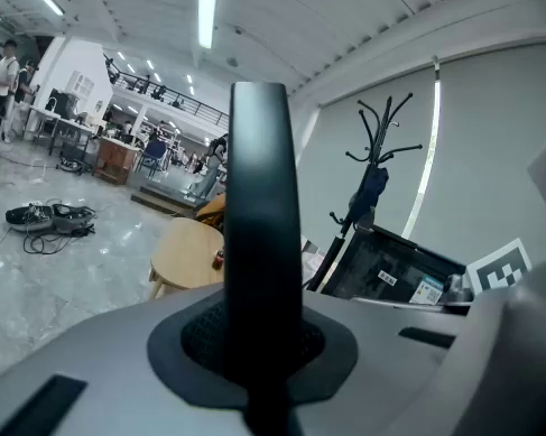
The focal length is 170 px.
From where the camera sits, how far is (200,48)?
1861 mm

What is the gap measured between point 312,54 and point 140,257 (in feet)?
10.589

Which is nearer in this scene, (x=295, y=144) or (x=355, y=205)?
(x=355, y=205)

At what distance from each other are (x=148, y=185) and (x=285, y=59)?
334.3 centimetres

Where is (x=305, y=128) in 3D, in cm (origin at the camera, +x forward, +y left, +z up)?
(239.2, -52.9, 134.9)

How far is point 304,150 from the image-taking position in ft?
8.177

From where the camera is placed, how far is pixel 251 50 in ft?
6.284

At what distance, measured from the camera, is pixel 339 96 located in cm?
197.3

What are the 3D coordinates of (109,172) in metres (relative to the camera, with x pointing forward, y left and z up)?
(2.332, 3.167, 0.824)

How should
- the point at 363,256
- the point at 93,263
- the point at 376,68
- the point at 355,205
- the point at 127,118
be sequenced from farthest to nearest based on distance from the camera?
the point at 127,118 → the point at 376,68 → the point at 93,263 → the point at 355,205 → the point at 363,256

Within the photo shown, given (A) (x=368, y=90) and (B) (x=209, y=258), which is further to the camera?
(A) (x=368, y=90)

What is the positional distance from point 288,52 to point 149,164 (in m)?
3.615

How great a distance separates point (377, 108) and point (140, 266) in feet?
9.000

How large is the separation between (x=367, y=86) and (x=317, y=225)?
174.7cm

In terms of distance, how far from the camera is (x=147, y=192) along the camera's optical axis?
2609mm

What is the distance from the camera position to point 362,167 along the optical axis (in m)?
1.504

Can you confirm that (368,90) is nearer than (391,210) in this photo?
No

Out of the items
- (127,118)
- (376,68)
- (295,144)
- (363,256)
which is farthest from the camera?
(127,118)

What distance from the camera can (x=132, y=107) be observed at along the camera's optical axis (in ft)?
10.588

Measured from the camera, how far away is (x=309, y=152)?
2349 mm

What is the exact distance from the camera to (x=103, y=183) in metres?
2.144

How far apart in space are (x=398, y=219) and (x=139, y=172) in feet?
14.244

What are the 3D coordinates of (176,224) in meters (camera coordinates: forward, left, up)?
(1.282, 0.796, -0.072)
